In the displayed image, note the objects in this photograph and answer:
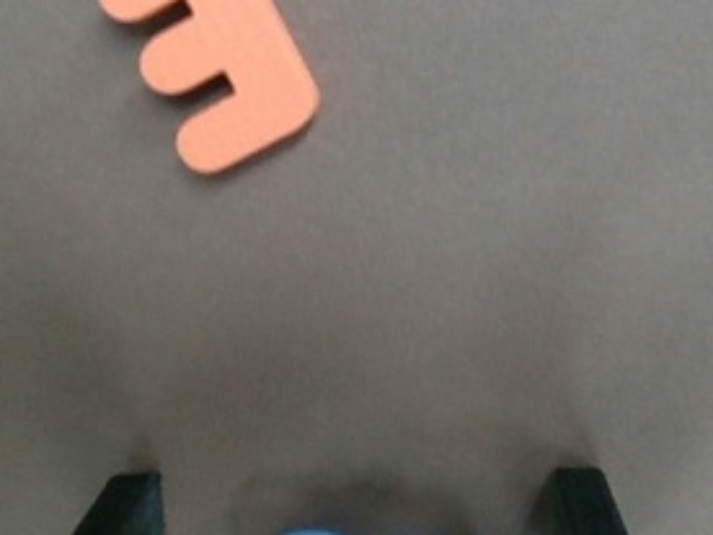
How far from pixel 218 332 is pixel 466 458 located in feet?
0.14

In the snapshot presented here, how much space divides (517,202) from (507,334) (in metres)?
0.02

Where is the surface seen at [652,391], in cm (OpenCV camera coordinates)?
(4.4, 1.8, 15.0)

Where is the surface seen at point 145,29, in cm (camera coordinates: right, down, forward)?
(-3.0, -3.4, 14.3)

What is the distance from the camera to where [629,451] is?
153mm

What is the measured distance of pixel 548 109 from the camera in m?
0.14

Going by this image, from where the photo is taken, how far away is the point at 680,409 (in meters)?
0.15

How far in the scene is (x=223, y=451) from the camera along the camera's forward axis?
0.16 m

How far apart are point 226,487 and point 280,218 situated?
0.141ft

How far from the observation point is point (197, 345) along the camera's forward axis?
15.5 cm

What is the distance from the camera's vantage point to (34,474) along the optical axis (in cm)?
16.2

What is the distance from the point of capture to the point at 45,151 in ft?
0.49

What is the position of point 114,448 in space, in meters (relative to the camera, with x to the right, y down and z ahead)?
(-0.037, 0.027, 0.160)

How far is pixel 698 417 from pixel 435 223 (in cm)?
4.9

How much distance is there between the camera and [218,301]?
0.501 ft

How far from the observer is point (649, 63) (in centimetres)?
13.9

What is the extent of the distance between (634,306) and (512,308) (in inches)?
0.71
